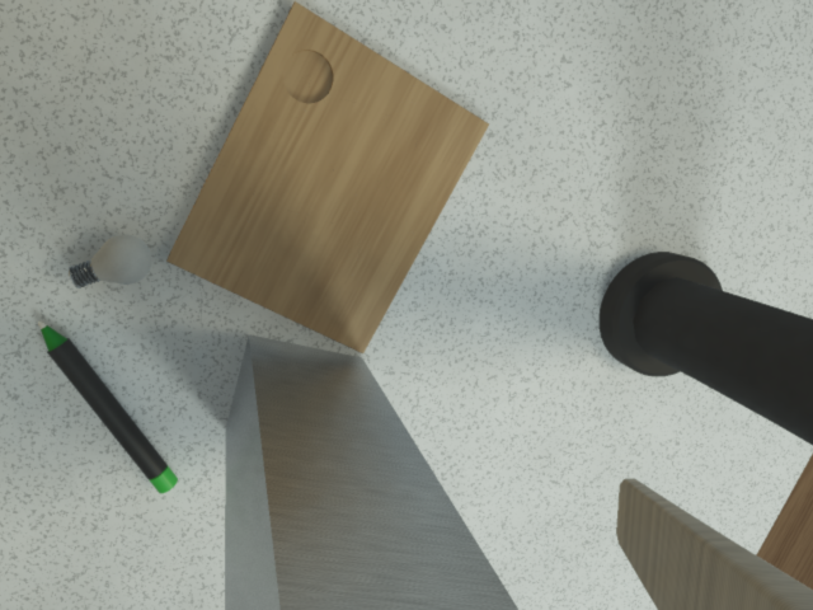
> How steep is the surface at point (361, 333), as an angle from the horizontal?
0°.
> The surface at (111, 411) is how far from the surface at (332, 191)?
0.193 meters.
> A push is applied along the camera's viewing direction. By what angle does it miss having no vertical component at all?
69°.
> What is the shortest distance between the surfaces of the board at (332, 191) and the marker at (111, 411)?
0.076 meters.
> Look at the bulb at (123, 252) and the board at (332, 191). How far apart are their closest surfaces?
0.008 meters.
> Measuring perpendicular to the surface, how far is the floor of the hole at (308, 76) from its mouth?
0.005 meters.
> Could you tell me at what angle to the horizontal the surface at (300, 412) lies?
90°.
